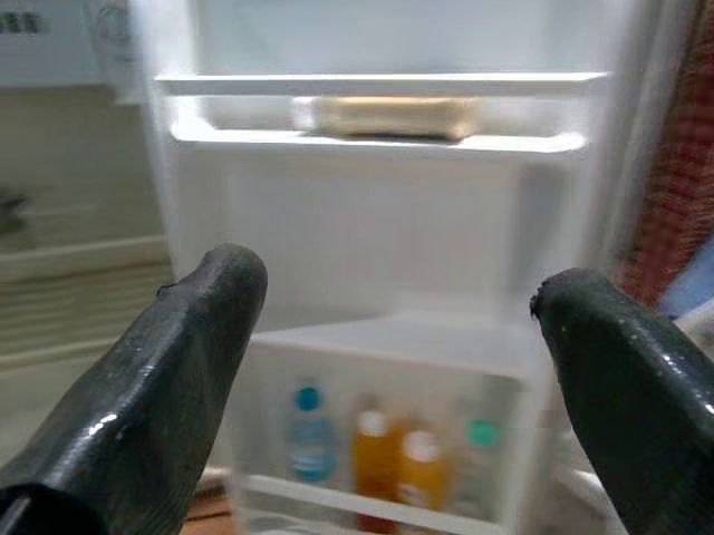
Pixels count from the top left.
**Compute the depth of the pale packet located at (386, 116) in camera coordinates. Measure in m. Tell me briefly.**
The distance from the camera to the pale packet located at (386, 116) is 0.342 m.

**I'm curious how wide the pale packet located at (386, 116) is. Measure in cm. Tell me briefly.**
The width across the pale packet located at (386, 116) works out to 3.1 cm.

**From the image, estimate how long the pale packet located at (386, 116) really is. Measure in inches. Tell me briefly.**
The span of the pale packet located at (386, 116) along its longest direction is 5.7 in.

